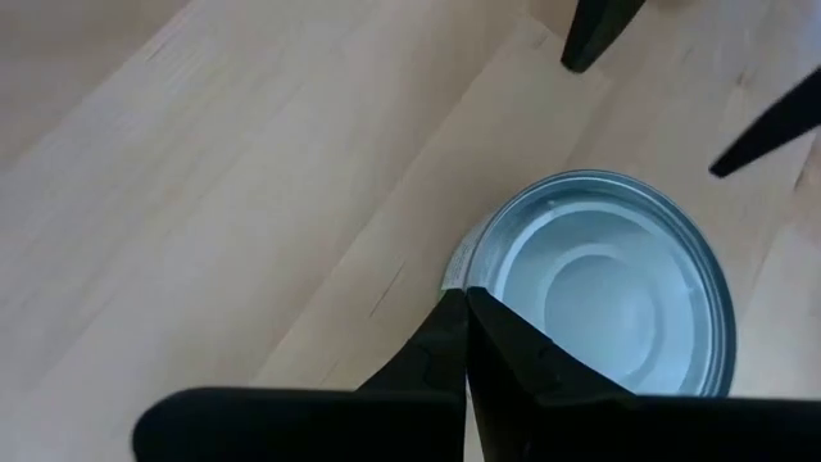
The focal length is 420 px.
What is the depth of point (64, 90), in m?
0.117
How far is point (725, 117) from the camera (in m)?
0.173
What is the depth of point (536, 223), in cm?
11.7
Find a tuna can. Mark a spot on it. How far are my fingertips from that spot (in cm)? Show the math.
Where the fingertips would meet: at (452, 307), depth ≈ 11.0 cm
Tuna can: at (592, 256), depth ≈ 12.0 cm
Ahead = object depth - fingertip depth = 12.0 - 11.0 = 1.0 cm
Right of the fingertips ≈ 4.2 cm
Down from the fingertips ≈ -1.3 cm
Distance = sqrt(ahead^2 + right^2 + down^2) = sqrt(1.0^2 + 4.2^2 + (-1.3)^2) = 4.5 cm
